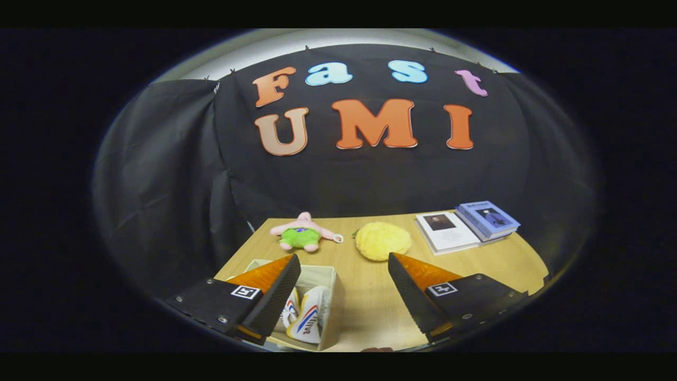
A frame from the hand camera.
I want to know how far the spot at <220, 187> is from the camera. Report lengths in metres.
0.857 m
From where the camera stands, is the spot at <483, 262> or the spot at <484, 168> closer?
The spot at <483, 262>
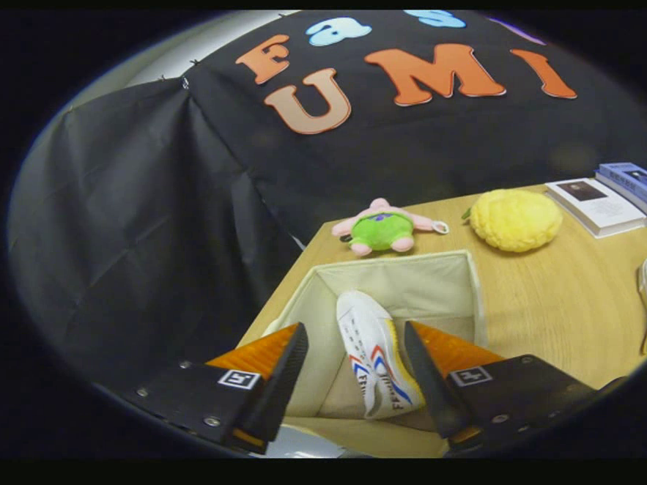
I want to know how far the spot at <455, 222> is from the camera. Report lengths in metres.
0.506 m
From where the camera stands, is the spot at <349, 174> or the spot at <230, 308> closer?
The spot at <349, 174>
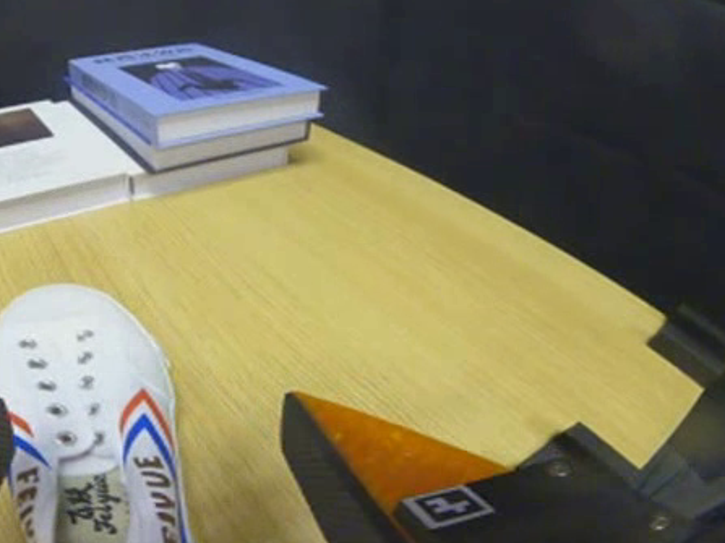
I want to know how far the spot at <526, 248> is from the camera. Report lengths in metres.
0.434 m
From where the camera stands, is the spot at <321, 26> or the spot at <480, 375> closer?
The spot at <480, 375>
